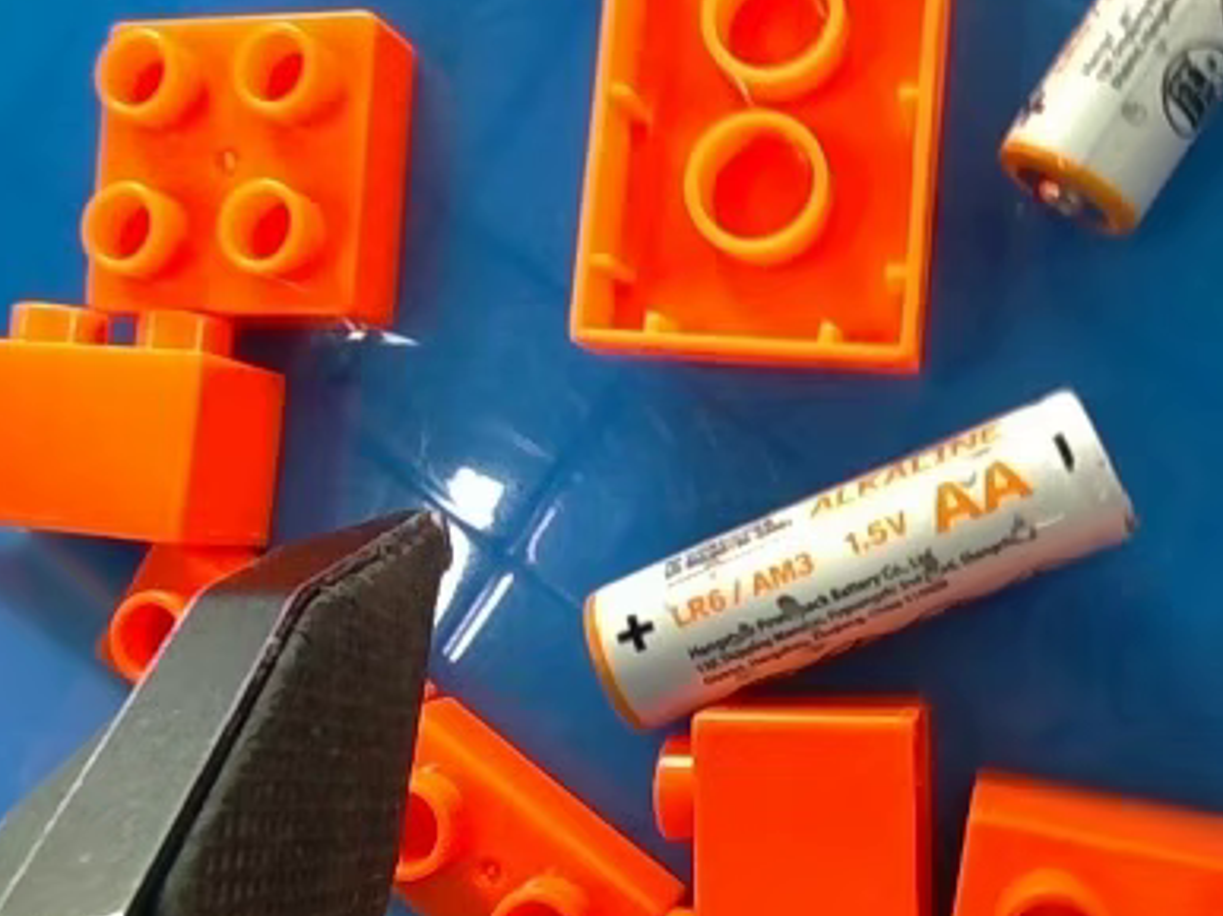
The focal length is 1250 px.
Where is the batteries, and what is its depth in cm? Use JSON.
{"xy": [853, 553], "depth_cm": 11.4}
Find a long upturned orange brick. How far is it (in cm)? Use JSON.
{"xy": [765, 33], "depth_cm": 11.9}
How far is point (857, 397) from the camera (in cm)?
12.7
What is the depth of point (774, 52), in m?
0.119
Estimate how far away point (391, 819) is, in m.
0.087
